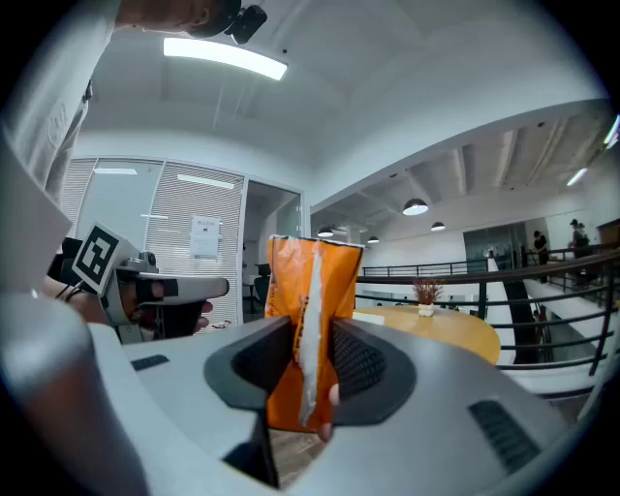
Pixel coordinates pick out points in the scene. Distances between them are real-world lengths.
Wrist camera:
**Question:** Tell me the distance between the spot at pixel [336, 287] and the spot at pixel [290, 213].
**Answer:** Looks like 2.23 m.

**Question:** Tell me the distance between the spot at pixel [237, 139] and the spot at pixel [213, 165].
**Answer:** Looks like 0.51 m.

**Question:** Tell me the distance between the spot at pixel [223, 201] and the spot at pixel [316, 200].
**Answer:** Looks like 1.21 m.

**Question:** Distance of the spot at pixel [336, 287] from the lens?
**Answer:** Roughly 0.10 m.

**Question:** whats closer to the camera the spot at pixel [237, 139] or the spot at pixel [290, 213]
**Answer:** The spot at pixel [237, 139] is the nearer one.

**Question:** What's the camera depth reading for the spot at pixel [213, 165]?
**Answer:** Close to 1.38 m.

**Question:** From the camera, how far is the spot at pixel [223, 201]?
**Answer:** It's about 1.43 m away.

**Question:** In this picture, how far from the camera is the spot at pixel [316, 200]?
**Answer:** It's 2.04 m away.

